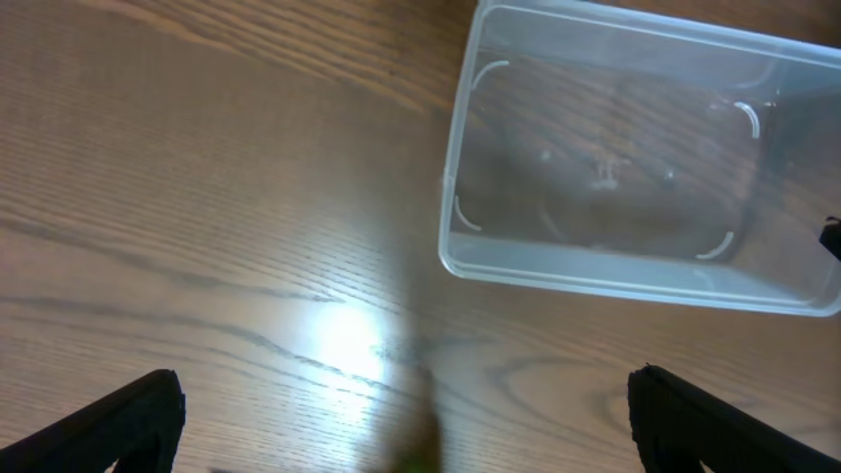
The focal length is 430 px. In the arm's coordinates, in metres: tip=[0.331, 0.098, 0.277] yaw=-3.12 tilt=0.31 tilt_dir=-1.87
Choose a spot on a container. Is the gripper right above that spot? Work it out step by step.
Container: pixel (644, 170)
Spot straight below the gripper: (389, 221)
Offset right in the picture ≈ 0.236 m
Offset up in the picture ≈ 0.048 m
Picture right, in the arm's axes = (cos(yaw), sin(yaw)) = (cos(-3.12), sin(-3.12)) = (-1.000, -0.022)
Picture up, in the arm's axes = (-sin(yaw), cos(yaw)) = (0.022, -1.000)
Move = offset right × picture right + offset up × picture up = 0.236 × (-1.000, -0.022) + 0.048 × (0.022, -1.000) = (-0.235, -0.053) m
New position = tip + move = (0.331, 0.098) + (-0.235, -0.053) = (0.096, 0.045) m
Distance to move = √((-0.235)² + (-0.053)²) = 0.241 m
Lined up (within 0.02 m)? 0.241 ≥ 0.02, so no
